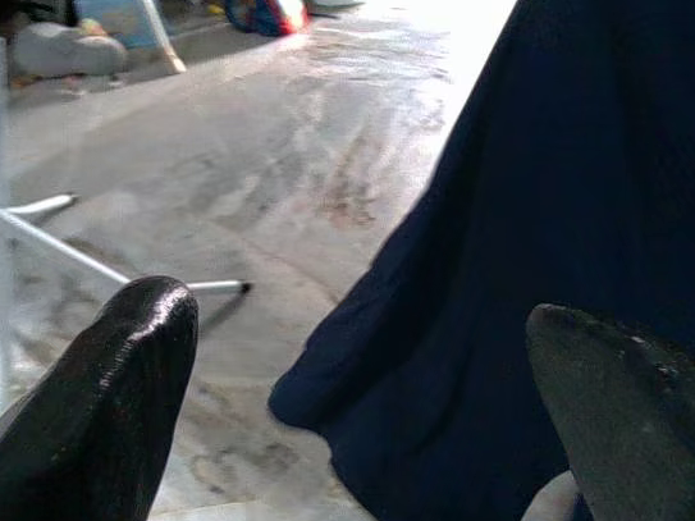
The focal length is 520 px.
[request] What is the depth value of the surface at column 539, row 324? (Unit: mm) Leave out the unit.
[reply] 98
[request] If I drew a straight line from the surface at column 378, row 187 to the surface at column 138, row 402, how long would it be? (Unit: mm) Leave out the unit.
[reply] 1295
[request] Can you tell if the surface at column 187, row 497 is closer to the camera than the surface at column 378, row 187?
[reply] yep
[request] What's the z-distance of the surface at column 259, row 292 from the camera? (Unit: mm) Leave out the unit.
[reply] 1082
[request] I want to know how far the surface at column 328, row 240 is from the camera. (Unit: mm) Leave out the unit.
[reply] 1198
